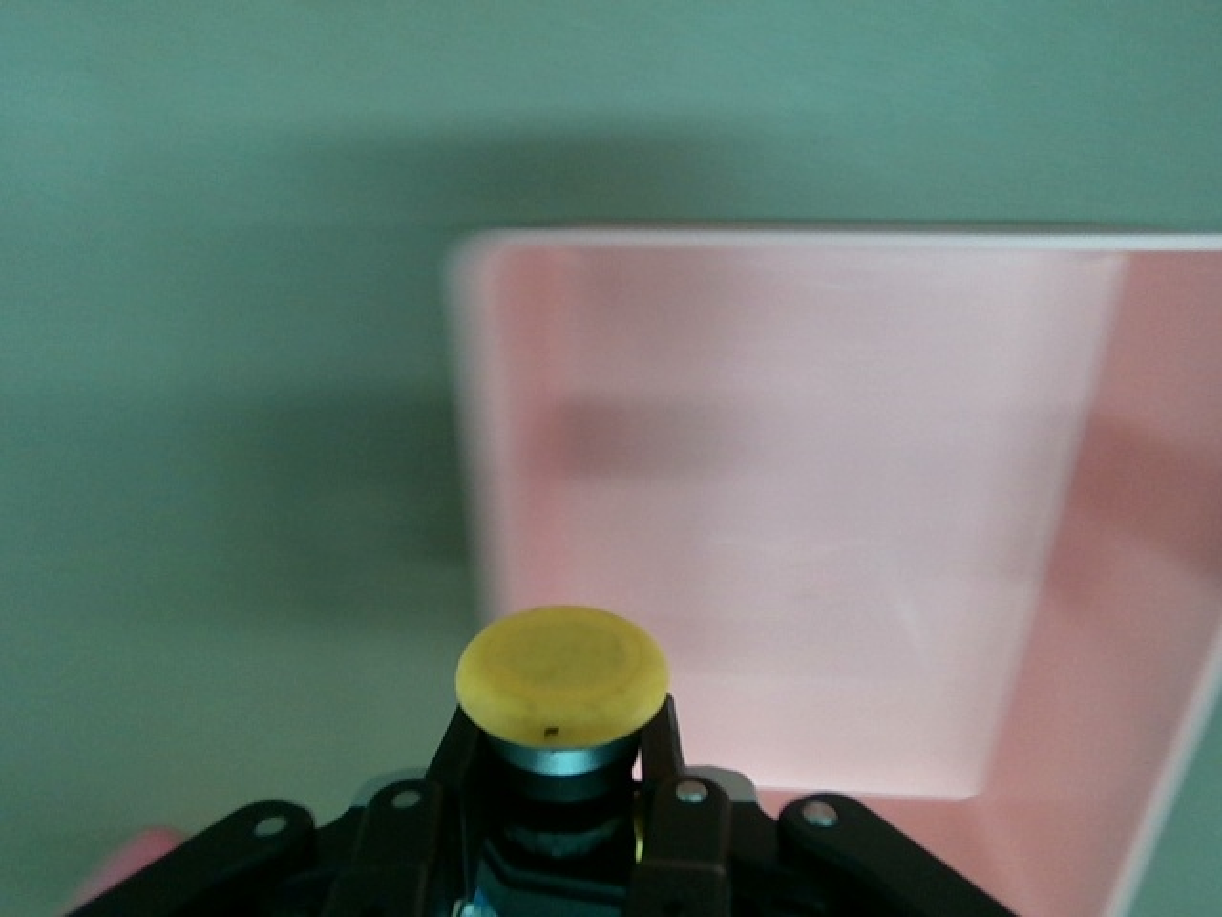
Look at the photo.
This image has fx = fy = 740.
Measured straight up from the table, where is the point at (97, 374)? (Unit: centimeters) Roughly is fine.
Its height is 0cm.
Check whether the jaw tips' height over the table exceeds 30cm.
No.
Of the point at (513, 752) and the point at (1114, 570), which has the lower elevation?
The point at (1114, 570) is lower.
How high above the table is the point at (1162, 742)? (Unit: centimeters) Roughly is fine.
Its height is 9cm.
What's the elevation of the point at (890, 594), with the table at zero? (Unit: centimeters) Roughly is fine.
Its height is 0cm.
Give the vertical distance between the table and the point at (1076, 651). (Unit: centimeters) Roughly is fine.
Its height is 4cm.
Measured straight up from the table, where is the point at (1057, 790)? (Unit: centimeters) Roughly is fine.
It's 5cm up.
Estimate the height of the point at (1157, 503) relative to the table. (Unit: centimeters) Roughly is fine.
Its height is 5cm.
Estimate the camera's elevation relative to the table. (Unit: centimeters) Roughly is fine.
It's 31cm up.
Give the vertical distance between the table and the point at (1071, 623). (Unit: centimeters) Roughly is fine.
Its height is 3cm.
